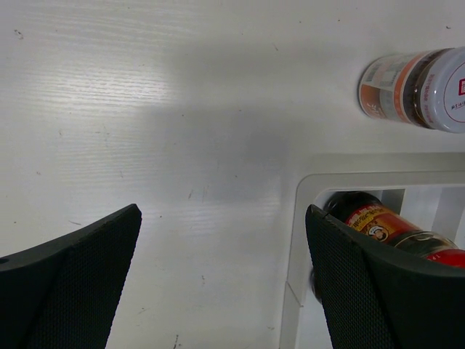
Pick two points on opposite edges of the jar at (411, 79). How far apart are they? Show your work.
True size ≈ 5.6 cm
Edge pixels: (411, 54), (411, 123)
Apparent size = 123 - 54 = 69 px
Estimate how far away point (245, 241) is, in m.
0.32
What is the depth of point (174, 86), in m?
0.26
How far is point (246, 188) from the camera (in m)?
0.30
